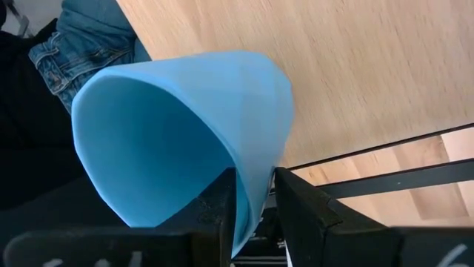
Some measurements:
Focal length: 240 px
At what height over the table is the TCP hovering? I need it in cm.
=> About 7.2 centimeters.
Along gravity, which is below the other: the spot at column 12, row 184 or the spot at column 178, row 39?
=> The spot at column 178, row 39.
